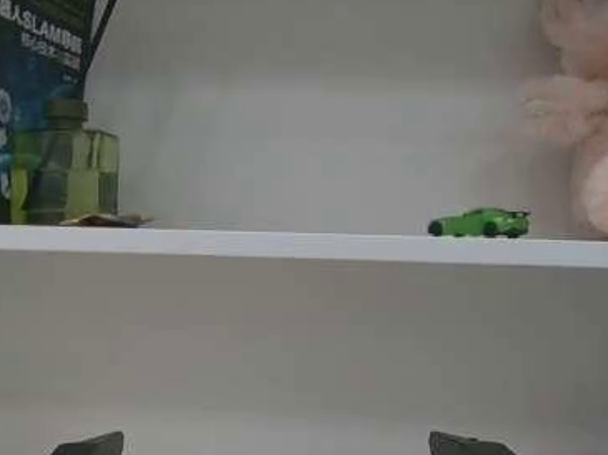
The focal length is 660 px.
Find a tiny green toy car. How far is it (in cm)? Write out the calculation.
Pixel: (478, 224)
Endpoints: (430, 222), (530, 222)
Size in the image = 530 - 430 = 100 px
True size ≈ 7.8 cm
Distance from the camera = focal length * true size / size in the image = 660 * 7.8 / 100 = 51.5 cm
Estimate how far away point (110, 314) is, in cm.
73.5
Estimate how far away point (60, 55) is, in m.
0.67
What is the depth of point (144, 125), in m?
0.71
